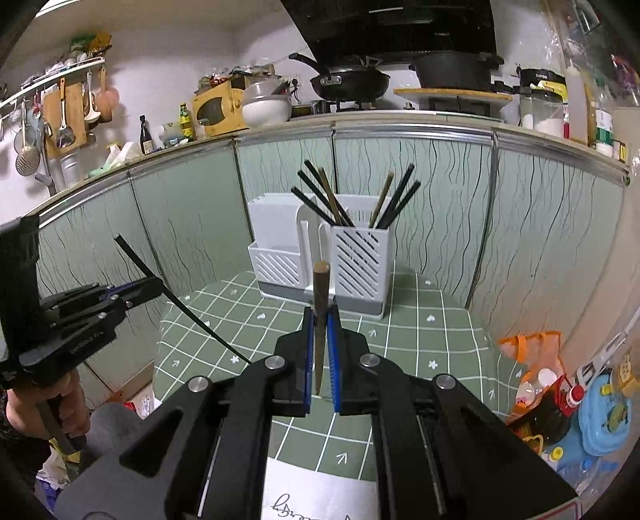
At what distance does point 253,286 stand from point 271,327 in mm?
139

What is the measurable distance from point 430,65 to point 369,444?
97.2cm

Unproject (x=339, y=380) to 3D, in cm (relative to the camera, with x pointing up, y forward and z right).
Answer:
(-4.2, 7.5, 0.7)

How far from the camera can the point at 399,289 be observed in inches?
17.95

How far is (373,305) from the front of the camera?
1.263 ft

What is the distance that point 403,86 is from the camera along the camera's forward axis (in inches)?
36.00

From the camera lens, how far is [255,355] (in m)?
0.348

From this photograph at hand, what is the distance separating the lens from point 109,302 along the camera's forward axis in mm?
132

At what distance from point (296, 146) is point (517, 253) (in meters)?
0.730

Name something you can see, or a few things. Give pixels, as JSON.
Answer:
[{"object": "white paper sheet", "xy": [320, 496]}]

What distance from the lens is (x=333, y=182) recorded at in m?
0.732

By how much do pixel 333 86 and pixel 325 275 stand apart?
89.9 centimetres

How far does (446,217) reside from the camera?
23.04 inches

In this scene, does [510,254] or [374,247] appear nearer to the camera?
[374,247]

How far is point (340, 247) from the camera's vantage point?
1.156 ft

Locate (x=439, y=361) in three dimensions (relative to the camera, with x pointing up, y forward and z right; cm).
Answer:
(-15.2, 30.2, 17.7)

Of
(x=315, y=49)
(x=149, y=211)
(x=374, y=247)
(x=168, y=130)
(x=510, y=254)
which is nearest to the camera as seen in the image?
(x=374, y=247)

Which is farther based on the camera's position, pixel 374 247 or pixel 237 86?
pixel 237 86
